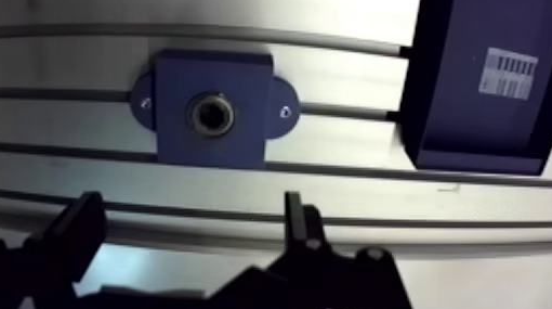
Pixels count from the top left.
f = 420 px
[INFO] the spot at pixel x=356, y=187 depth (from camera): 33.0 cm
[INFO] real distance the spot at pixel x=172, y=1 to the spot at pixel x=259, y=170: 14.1 cm
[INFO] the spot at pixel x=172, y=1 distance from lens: 25.3 cm
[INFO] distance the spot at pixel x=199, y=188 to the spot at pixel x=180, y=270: 8.4 cm
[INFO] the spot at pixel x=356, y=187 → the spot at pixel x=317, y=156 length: 4.4 cm
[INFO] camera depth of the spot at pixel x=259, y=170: 31.9 cm
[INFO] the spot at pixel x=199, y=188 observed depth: 32.5 cm
